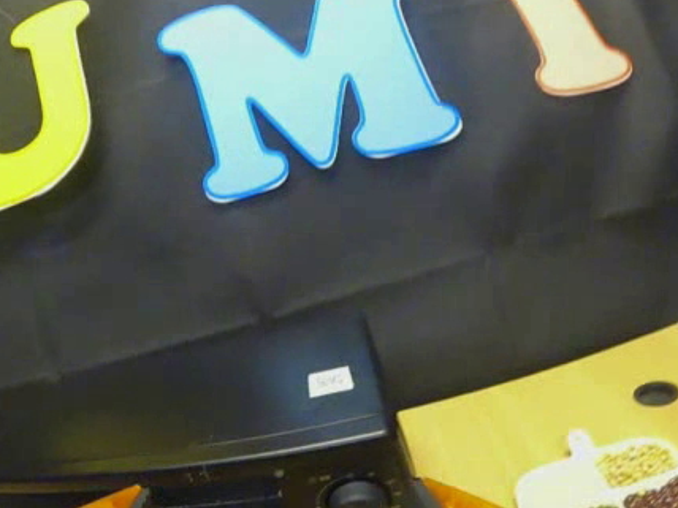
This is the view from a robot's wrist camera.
### What is the true 3D distance from the spot at column 488, row 8 to the spot at column 251, row 106? Answer in a sentence.
The distance from the spot at column 488, row 8 to the spot at column 251, row 106 is 357 mm.

### Who is nearer to the camera, the spot at column 610, row 268 or the spot at column 347, row 398? Answer in a sentence.
Out of the spot at column 610, row 268 and the spot at column 347, row 398, closest to the camera is the spot at column 347, row 398.

### Work out how far the spot at column 662, row 227 is from the camera's viewpoint. Answer in a sentence.
From the lens, the spot at column 662, row 227 is about 609 mm away.

### In this image, is the spot at column 349, row 70 over 880 mm away from the camera? (yes/no)
no

### Work out how far the spot at column 349, row 70 is from the spot at column 460, row 337. Answer in a sentence.
distance from the spot at column 349, row 70 to the spot at column 460, row 337 is roughly 396 mm

### The spot at column 488, row 8: less than 380 mm from camera? (yes/no)
no

### distance from camera to the spot at column 251, row 106? Answer in a sentence.
The distance from the camera to the spot at column 251, row 106 is 591 mm.

### The spot at column 460, row 337 closer than 900 mm to the lens? (yes/no)
yes

